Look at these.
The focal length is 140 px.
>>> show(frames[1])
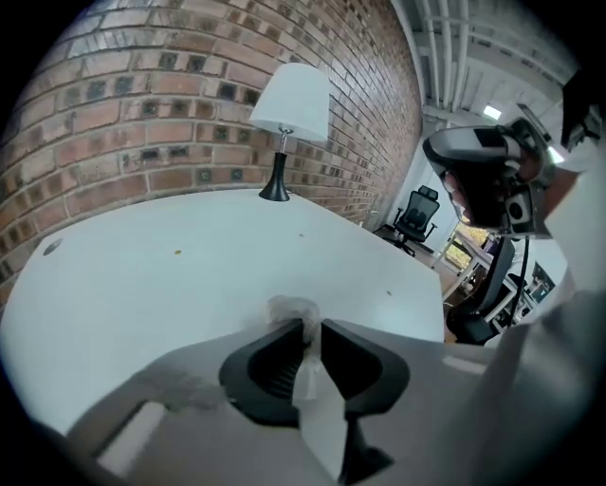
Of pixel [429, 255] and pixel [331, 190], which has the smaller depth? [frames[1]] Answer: pixel [331, 190]
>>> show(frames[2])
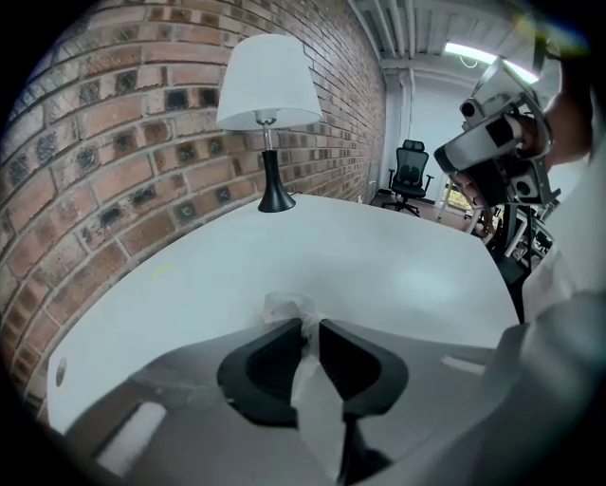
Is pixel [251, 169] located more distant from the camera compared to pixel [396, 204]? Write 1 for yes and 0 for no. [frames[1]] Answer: 0
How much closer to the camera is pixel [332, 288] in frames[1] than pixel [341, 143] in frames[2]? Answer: 61.8 centimeters
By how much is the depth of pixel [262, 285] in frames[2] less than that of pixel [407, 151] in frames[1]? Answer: 156.8 centimeters
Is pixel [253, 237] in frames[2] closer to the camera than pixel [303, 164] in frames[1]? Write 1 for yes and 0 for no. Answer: 1
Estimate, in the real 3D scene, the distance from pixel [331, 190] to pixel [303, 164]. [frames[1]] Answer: 29.9 centimeters
